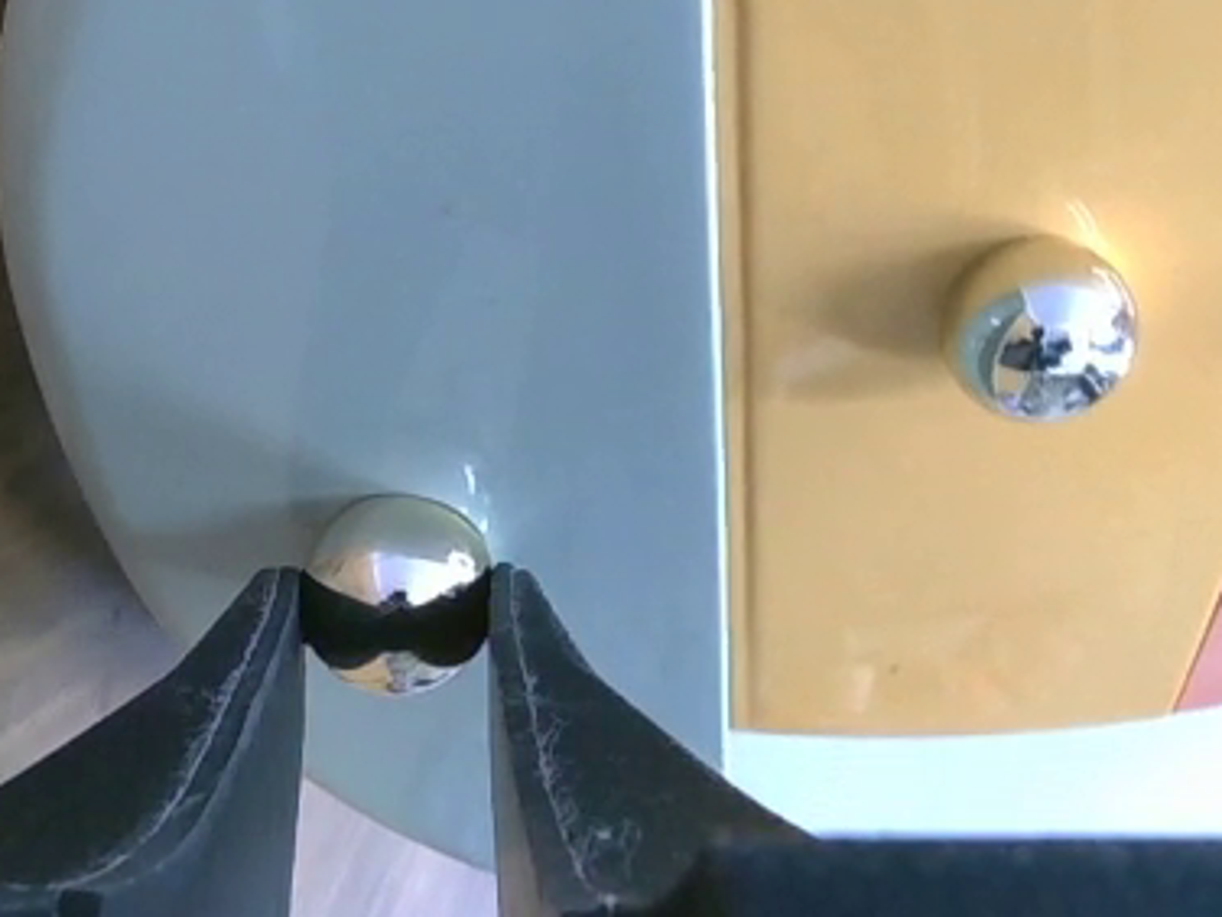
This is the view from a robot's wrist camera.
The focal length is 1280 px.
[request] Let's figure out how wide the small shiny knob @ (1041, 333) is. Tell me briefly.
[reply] The true width of the small shiny knob @ (1041, 333) is 2.2 cm.
